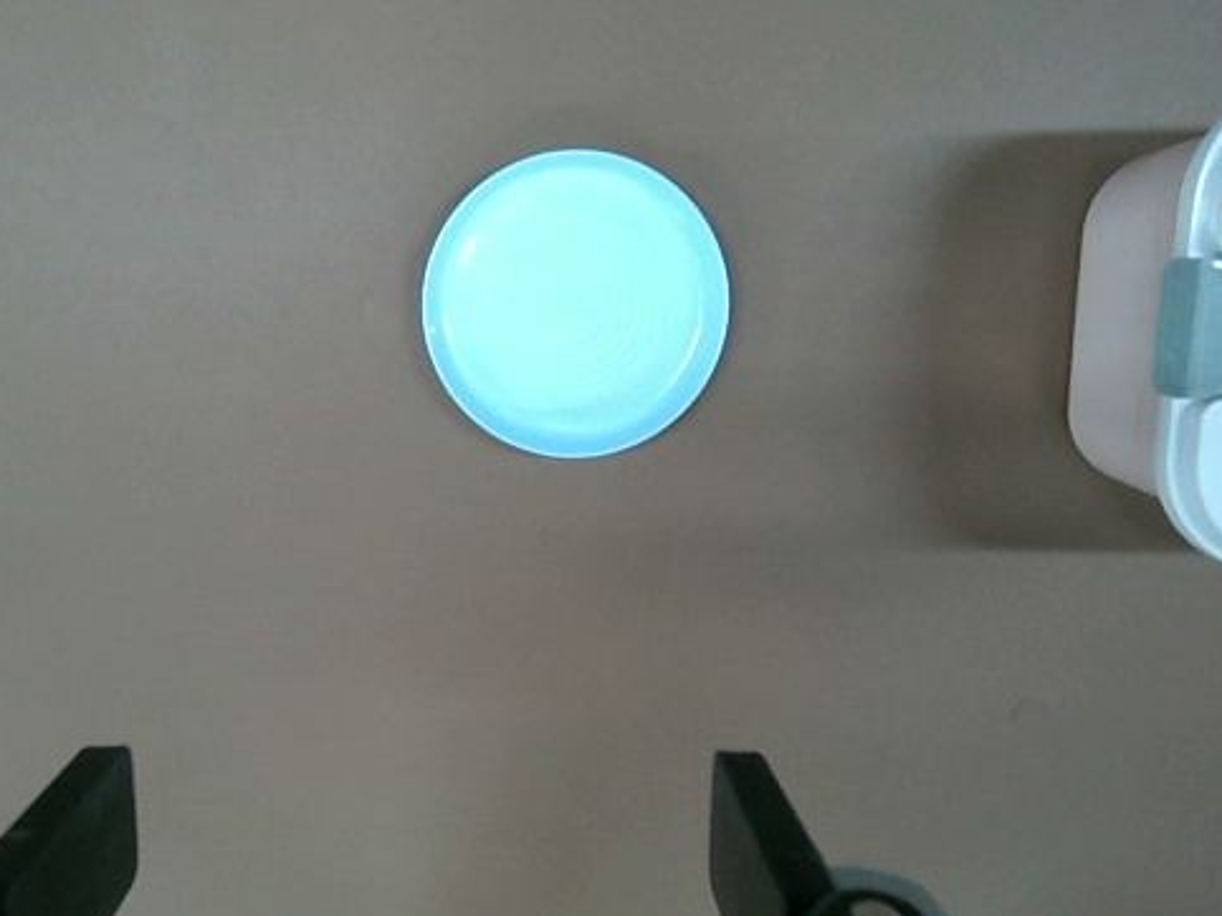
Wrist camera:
Is the blue plate near 578,304's width under 0.09 m?

no

